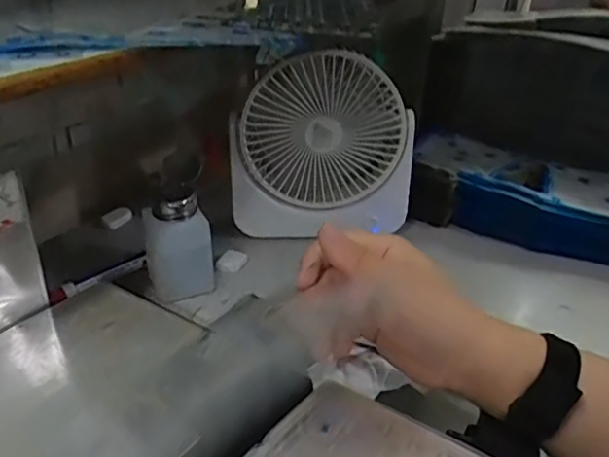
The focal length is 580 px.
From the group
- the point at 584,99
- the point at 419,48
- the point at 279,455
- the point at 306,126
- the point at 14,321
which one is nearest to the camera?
the point at 279,455

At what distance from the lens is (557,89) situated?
2.610 feet

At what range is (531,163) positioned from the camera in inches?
26.84

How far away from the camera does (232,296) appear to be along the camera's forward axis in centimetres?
55.3

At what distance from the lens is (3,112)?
0.939ft

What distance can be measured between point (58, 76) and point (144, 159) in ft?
1.533

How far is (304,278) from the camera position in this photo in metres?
0.362

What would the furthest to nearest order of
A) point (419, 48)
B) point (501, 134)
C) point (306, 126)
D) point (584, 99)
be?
point (501, 134) → point (584, 99) → point (419, 48) → point (306, 126)

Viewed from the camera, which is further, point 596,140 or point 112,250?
point 596,140

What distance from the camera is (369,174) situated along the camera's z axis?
616mm

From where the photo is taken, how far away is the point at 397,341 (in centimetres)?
36.0

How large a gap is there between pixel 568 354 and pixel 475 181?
1.126 ft

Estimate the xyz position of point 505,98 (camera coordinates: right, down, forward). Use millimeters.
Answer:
(298, -193, 857)

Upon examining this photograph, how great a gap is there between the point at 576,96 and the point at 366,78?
391mm

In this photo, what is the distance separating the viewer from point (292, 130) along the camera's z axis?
584 mm

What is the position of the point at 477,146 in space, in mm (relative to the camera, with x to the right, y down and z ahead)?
(222, -106, 743)

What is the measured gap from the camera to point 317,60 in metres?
0.544

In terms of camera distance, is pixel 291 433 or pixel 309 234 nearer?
pixel 291 433

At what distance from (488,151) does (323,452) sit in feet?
1.661

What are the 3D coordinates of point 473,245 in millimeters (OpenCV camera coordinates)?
(189, 19, 646)

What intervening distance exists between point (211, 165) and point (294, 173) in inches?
6.69

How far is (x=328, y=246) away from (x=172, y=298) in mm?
249
